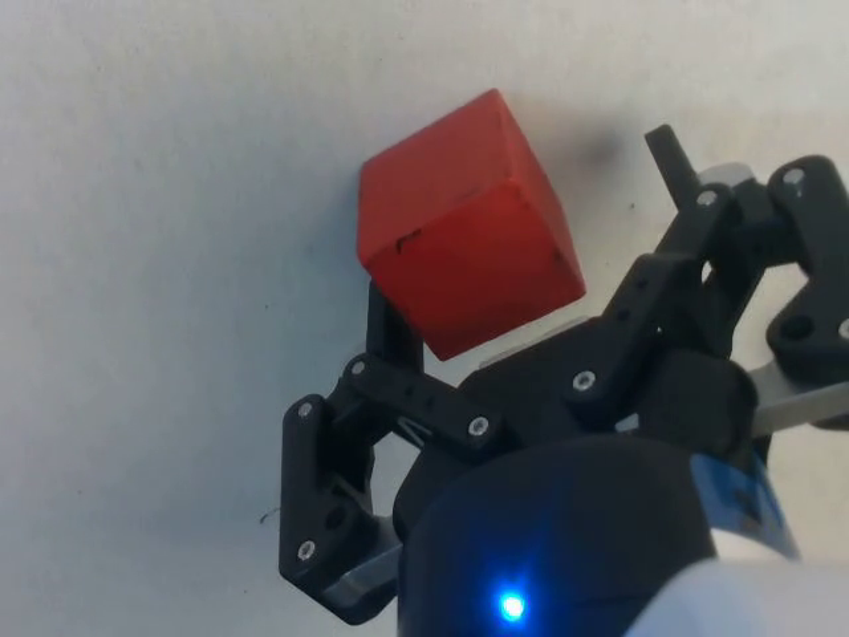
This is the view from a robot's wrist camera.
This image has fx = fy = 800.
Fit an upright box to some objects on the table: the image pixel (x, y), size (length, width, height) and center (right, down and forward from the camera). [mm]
- red cube: [462, 228], [51, 46, 53], [13, -30, 243] mm

